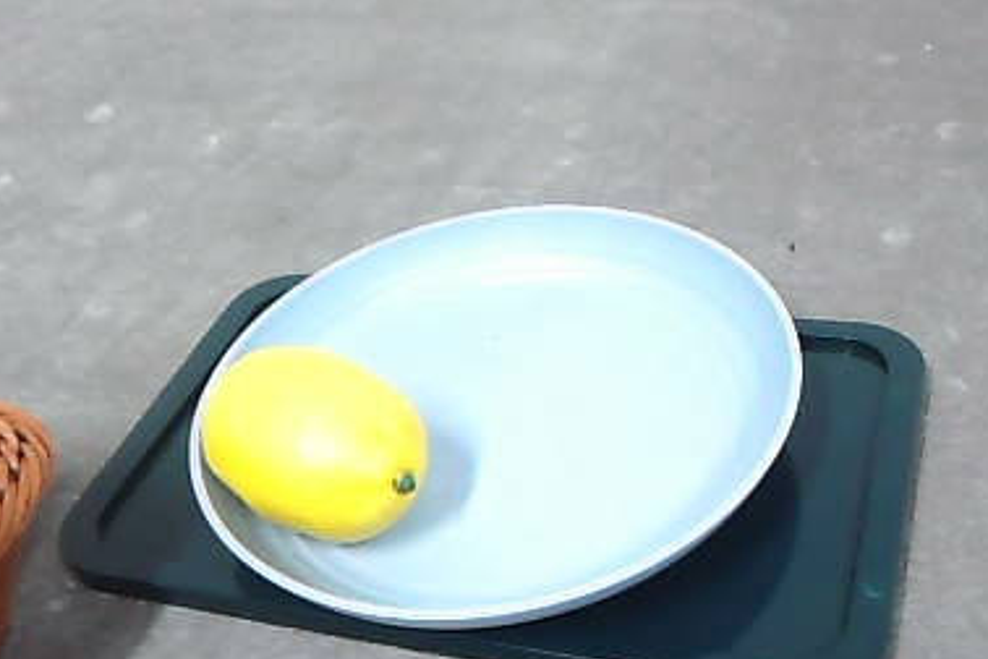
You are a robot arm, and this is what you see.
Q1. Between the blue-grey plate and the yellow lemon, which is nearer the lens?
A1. Out of the yellow lemon and the blue-grey plate, closest to the camera is the yellow lemon.

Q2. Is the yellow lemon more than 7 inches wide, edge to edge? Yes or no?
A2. no

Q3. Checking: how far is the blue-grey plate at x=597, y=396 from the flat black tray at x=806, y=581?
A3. As the crow flies, the blue-grey plate to the flat black tray is 4.0 inches.

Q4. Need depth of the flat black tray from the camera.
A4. The flat black tray sits 13.6 inches from the camera.

